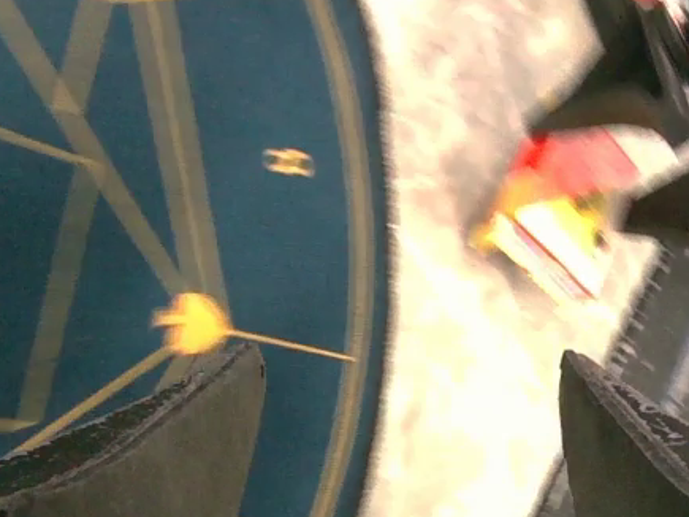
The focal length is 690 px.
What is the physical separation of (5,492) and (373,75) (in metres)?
0.281

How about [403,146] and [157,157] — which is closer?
[157,157]

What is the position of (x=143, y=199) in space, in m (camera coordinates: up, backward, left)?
(0.021, -0.255, 0.070)

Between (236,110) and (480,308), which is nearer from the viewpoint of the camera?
(236,110)

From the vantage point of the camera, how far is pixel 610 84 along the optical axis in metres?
0.286

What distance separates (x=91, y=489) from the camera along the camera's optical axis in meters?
0.081

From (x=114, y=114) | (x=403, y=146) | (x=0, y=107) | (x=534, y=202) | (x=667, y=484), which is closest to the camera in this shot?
(x=667, y=484)

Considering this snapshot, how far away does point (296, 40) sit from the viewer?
306mm

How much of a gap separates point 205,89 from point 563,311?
24.1cm

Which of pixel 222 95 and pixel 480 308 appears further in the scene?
pixel 480 308

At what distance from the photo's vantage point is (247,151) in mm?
283

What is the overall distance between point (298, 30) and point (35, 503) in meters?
0.265

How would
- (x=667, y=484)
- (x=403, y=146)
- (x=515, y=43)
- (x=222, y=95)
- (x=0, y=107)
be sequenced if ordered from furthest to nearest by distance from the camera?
(x=515, y=43)
(x=403, y=146)
(x=222, y=95)
(x=0, y=107)
(x=667, y=484)

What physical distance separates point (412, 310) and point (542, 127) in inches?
4.25

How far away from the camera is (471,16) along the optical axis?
387 mm

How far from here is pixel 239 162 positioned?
280 millimetres

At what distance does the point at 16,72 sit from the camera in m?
0.238

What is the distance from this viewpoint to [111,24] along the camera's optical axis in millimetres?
259

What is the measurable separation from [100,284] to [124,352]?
0.080 feet

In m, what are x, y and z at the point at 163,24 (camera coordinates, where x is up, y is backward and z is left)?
(0.087, -0.270, 0.066)

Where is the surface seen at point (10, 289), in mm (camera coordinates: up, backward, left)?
(-10, -226, 102)

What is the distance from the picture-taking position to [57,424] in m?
0.227

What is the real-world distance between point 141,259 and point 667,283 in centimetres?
38.0
